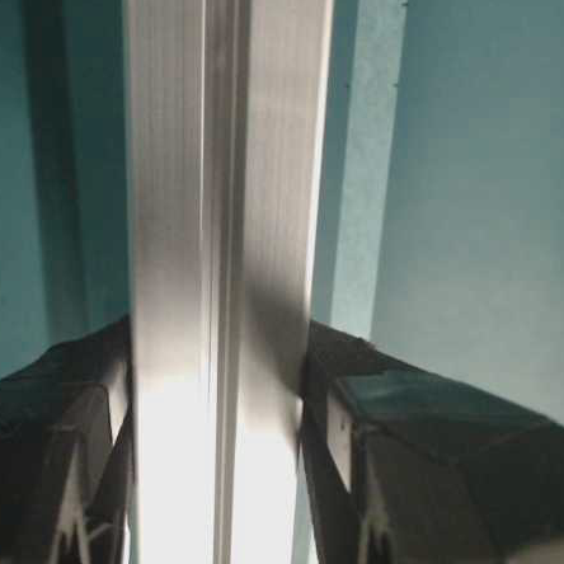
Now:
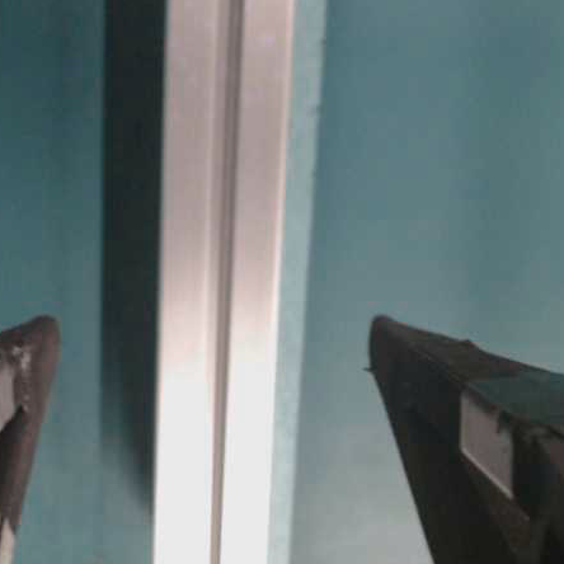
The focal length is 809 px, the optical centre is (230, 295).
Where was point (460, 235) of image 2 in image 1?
out of view
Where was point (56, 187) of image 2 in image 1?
[79, 108]
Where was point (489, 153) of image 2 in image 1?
out of view
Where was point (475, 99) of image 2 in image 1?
out of view
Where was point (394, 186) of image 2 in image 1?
[498, 99]
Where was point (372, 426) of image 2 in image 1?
[449, 367]
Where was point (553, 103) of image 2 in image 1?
out of view
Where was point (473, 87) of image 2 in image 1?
out of view
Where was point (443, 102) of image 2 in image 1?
out of view
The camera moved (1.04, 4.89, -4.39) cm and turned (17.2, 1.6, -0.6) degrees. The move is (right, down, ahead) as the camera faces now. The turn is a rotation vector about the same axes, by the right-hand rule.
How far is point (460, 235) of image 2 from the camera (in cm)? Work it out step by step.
Same point in image 1: out of view, so can't triangulate
Estimated depth ≈ 26.0 cm
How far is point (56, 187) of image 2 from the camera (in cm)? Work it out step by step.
Same point in image 1: (79, 108)
Lens distortion: small
Corrected for the turn = (79, 108) rotated by (-17.2, -1.6, 0.6) degrees = (60, 352)
Parallax in y = 352 − 187 = 165 px
Pixels from centre = 352 − 295 = 57 px
Depth = (focal length × move down − pixels from centre × move ahead) / parallax = (809 × 4.89 − 57 × (-4.39)) / 165 = (3956.01 − (-250.23)) / 165 = 4206.24 / 165 = 25.5 cm
